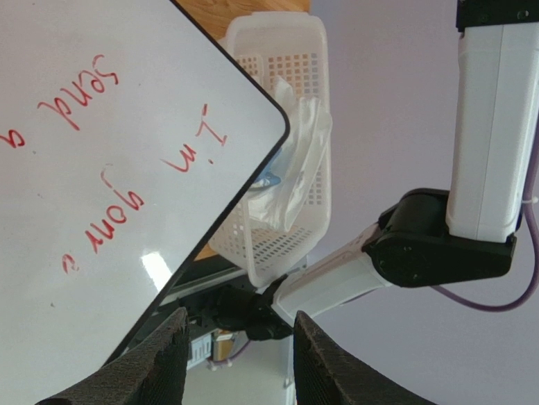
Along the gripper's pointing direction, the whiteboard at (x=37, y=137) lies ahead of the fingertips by 18.5 cm.
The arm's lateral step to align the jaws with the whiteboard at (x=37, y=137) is 14.7 cm left.
